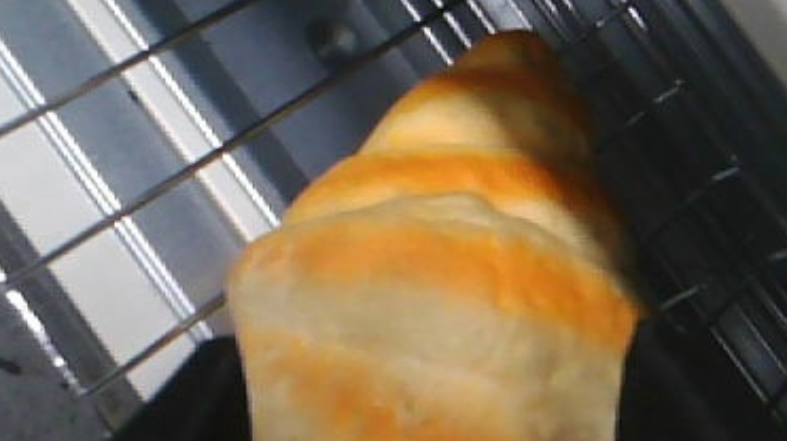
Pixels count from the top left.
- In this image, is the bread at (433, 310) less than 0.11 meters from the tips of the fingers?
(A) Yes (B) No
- (A) Yes
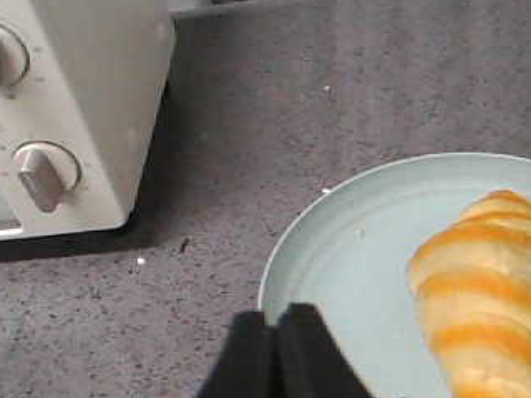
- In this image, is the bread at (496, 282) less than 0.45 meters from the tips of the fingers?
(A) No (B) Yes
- (B) Yes
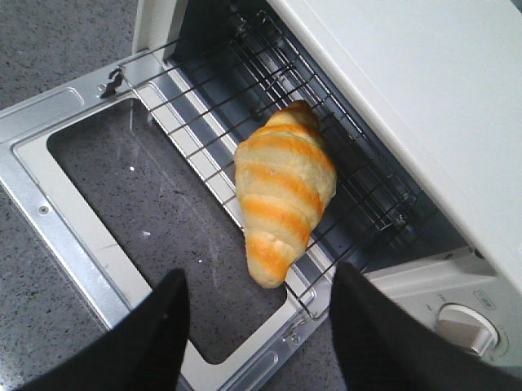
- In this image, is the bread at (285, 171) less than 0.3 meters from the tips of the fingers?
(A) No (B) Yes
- (B) Yes
